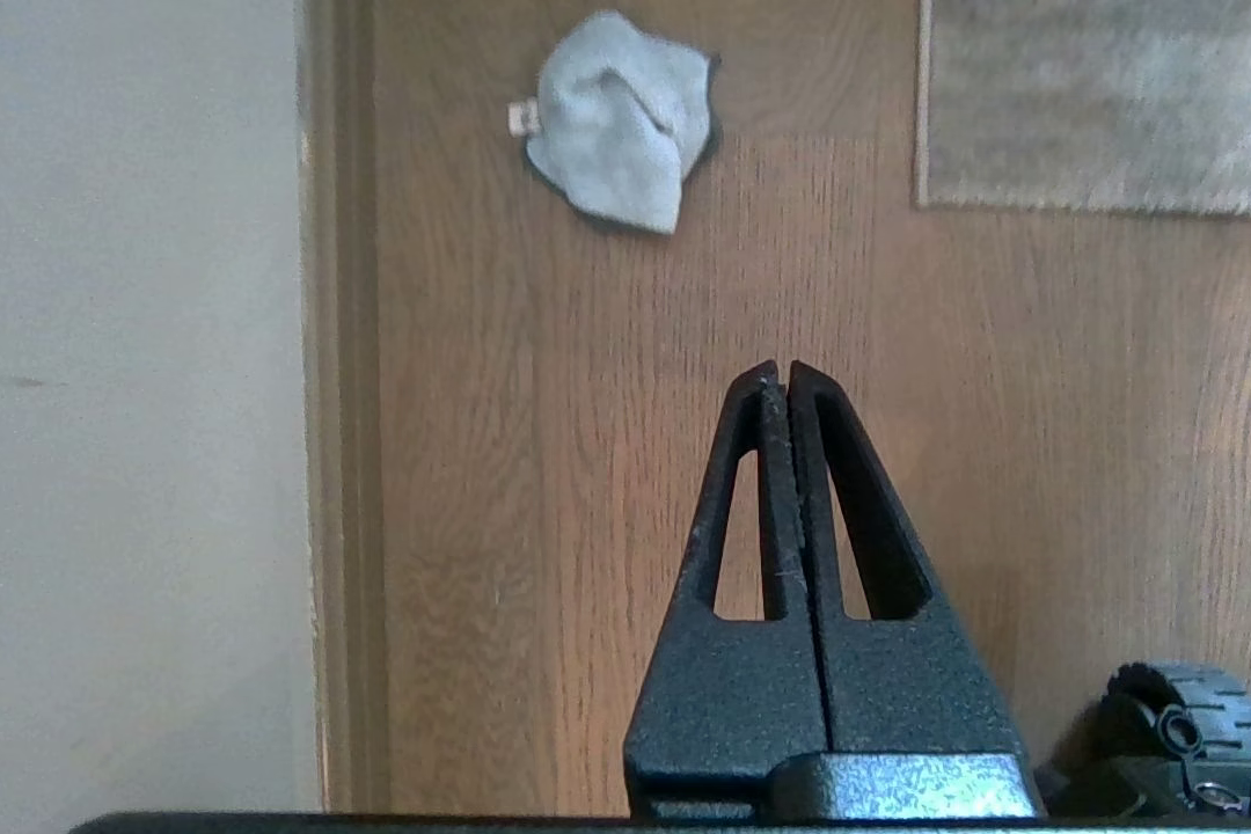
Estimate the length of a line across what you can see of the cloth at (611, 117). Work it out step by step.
Physical size ≈ 11.9 cm
Endpoints: (537, 85), (702, 157)
Size in the image = √((702 − 537)² + (157 − 85)²) = 180 px
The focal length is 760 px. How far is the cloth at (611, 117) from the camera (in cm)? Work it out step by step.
Distance from the camera = focal length × physical size / size in the image = 760 × 11.9 / 180 = 50.2 cm
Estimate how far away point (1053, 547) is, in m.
0.59
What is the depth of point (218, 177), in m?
0.40
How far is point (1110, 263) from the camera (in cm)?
56.8
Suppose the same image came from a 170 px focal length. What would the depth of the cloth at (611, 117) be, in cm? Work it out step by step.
Distance from the camera = focal length × physical size / size in the image = 170 × 11.9 / 180 = 11.2 cm
